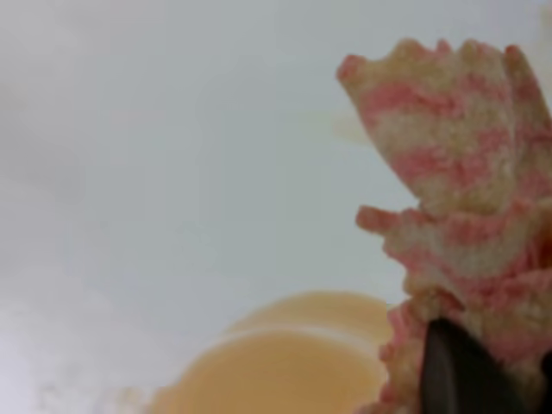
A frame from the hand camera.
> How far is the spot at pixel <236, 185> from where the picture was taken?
0.287 metres
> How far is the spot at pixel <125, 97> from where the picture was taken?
0.292 metres
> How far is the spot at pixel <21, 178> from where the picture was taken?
0.295 metres
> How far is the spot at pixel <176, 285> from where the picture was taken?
0.288 metres
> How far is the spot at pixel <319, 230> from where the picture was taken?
0.283 metres
